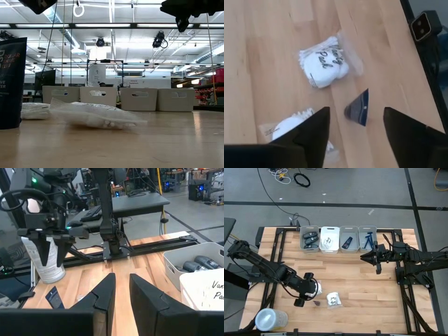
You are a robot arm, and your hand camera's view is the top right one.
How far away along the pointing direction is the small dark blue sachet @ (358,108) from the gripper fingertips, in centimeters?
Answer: 9.3 cm
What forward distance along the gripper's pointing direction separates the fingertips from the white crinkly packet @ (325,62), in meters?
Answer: 0.173 m
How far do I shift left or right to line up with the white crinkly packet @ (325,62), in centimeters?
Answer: Left 4.2 cm
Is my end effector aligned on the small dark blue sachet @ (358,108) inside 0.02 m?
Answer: No
